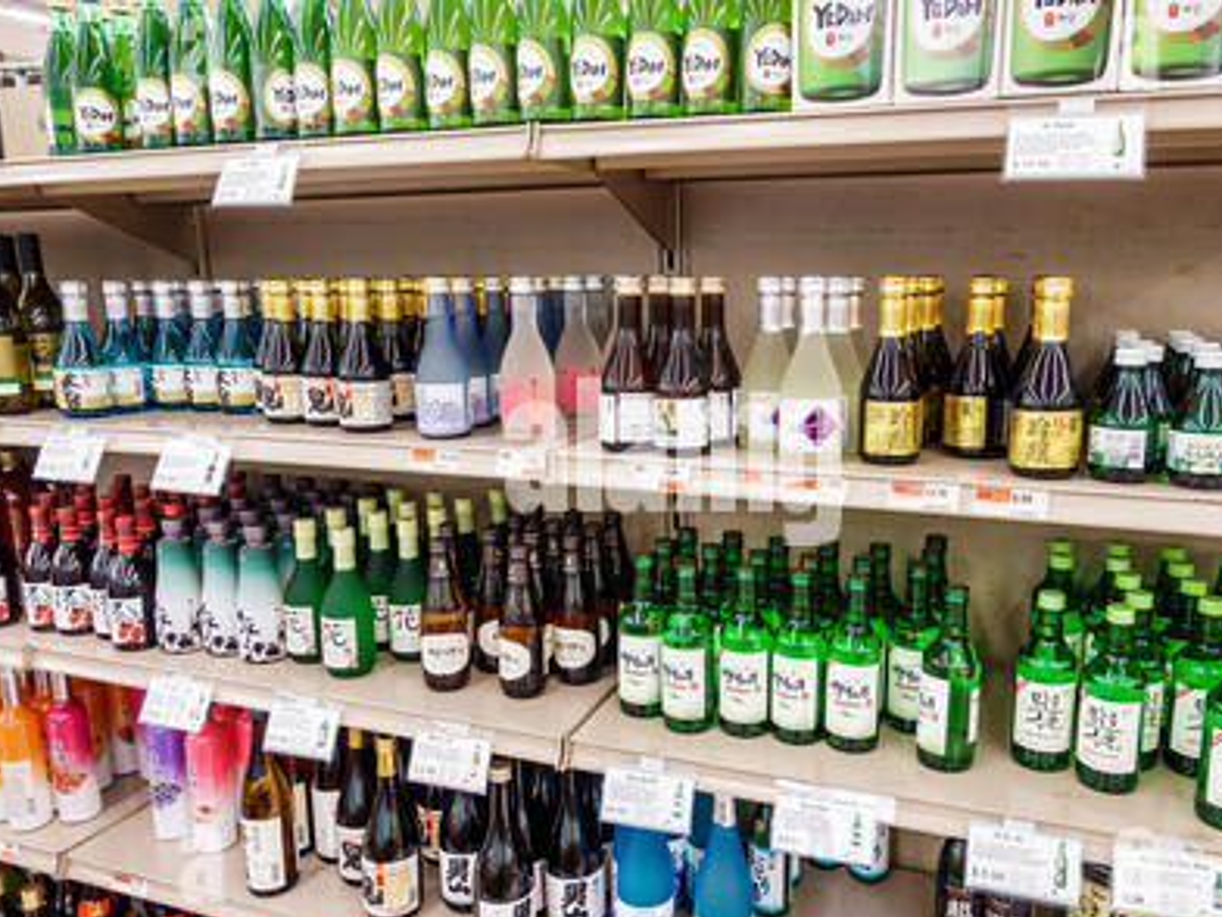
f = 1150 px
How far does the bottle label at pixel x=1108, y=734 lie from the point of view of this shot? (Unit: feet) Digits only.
4.0
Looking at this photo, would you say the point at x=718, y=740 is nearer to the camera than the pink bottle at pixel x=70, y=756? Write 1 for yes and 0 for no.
1
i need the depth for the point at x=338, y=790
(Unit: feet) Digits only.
5.4
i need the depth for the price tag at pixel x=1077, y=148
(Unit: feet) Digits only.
3.4
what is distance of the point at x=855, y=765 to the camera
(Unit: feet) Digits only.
4.2
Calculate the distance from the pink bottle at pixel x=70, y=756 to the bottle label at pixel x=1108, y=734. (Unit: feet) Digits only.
4.9
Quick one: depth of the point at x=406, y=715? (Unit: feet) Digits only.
4.6
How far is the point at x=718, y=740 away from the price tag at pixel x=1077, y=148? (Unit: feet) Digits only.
2.4
